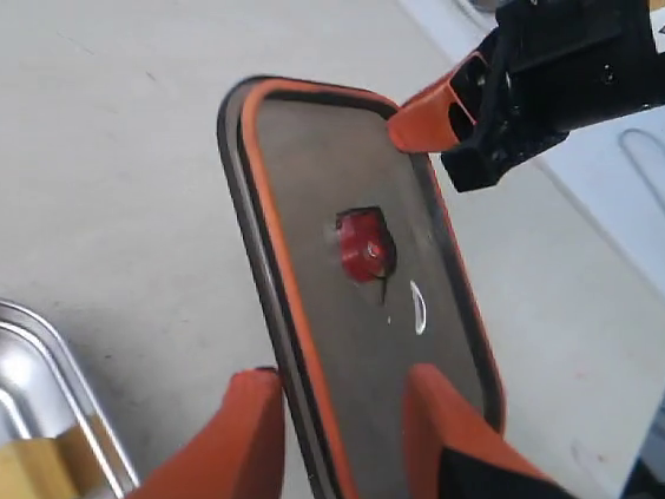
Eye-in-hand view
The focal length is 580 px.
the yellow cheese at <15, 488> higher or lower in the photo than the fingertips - lower
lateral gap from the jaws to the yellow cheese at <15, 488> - left by 12.8 cm
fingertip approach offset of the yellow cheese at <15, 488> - 8.4 cm
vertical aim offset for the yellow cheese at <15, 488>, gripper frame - down by 9.5 cm
